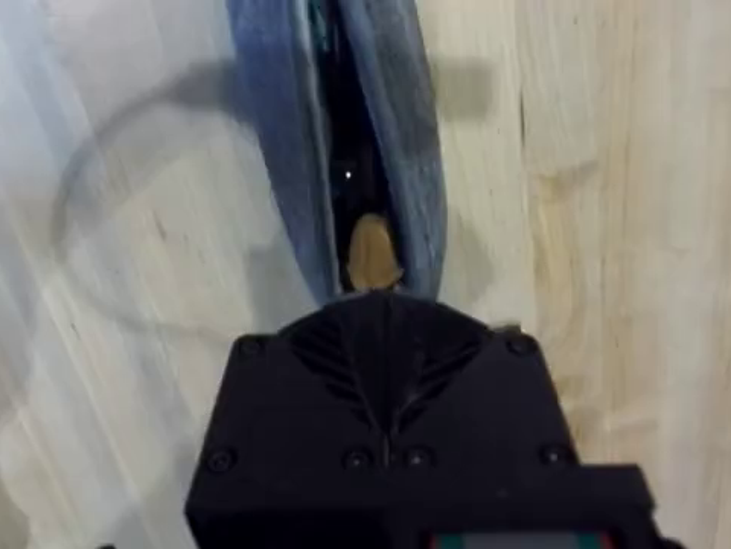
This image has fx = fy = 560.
Input: Give me the range from the camera to the surface at <101, 273>. No need to be exact.
Output: 31 cm
Input: checking depth order, the surface at <638, 253> or the surface at <232, 58> nearer the camera?
Output: the surface at <232, 58>
Input: Is the surface at <434, 40> or is the surface at <603, 418> the farther one from the camera?
Output: the surface at <603, 418>
Input: How far is it from the surface at <101, 273> over to the surface at <625, 214>? No need to be exact.
Output: 31 cm
